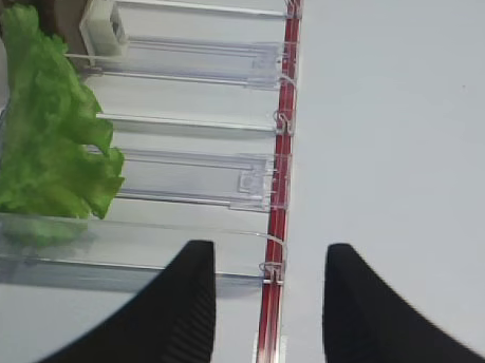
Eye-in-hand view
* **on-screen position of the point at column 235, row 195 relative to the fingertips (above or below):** above
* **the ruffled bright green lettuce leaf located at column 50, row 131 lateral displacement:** left by 4.4 in
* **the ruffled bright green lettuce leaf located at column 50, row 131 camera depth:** 10.2 in
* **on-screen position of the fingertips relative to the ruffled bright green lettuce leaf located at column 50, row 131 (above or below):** below
